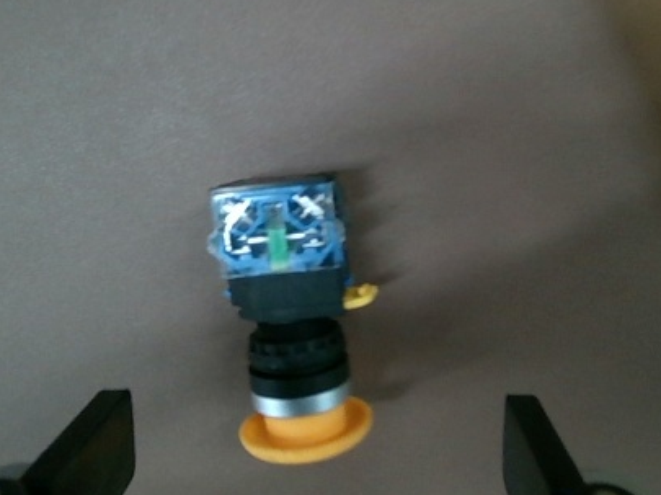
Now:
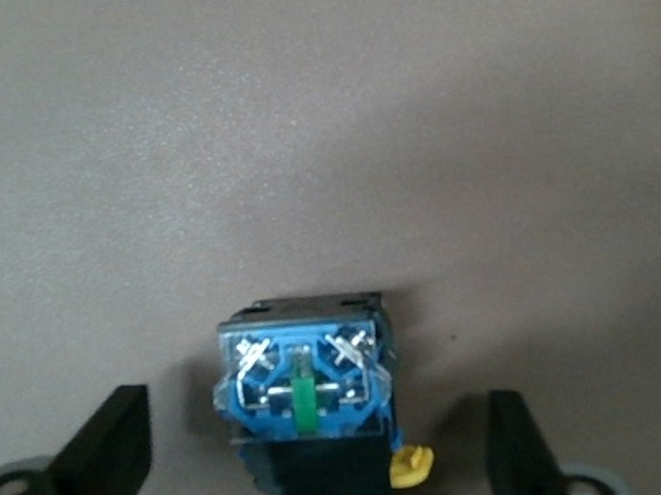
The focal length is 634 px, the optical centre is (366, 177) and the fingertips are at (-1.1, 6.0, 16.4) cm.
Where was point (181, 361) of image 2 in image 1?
[174, 231]
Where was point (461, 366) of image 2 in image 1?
[400, 233]
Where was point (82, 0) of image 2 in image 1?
out of view
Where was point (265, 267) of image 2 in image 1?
[242, 153]
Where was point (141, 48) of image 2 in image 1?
out of view
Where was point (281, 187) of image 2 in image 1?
[255, 87]
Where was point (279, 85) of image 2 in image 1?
[253, 5]
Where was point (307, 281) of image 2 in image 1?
[277, 165]
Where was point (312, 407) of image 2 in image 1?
[283, 250]
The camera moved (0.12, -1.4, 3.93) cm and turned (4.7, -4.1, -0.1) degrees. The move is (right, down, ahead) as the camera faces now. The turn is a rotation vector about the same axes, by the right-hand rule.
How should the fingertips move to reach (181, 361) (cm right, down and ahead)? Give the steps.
In image 1: (174, 231)
Lens distortion: small
Without the rotation = (174, 231) rotated by (-4.7, 4.1, 0.1) degrees = (221, 282)
Disparity in y = 282 - 361 = -79 px
Pixels from centre = 282 - 177 = 105 px
Depth = (focal length × move down - pixels from centre × move ahead) / disparity = (634 × (-1.4) - 105 × 3.93) / (-79) = (-887.6 - 412.65) / (-79) = -1300.25 / (-79) = 16.5 cm
Right of the camera = (x - centre x) × depth / focal length = (181 - 366) × 16.5 / 634 = -4.8 cm
Down from the camera = (y - centre y) × depth / focal length = (361 - 177) × 16.5 / 634 = 4.8 cm
Offset = (right, down, depth) - fingertips = (-4.8, 4.8, 16.5) - (-1.1, 6.0, 16.4) = (-3.7, -1.2, 0.1) cm
Would closing now pinch that exact spot? maybe
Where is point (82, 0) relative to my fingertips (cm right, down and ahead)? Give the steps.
In image 1: out of view, so can't triangulate
Depth by eye ≈ 16.1 cm
Right of the camera = (x - centre x) × depth / focal length = (82 - 366) × 16.1 / 634 = -7.2 cm
Down from the camera = (y - centre y) × depth / focal length = (0 - 177) × 16.1 / 634 = -4.5 cm
Offset = (right, down, depth) - fingertips = (-7.2, -4.5, 16.1) - (-1.1, 6.0, 16.4) = (-6.1, -10.5, -0.3) cm
Would closing now pinch that exact spot? no
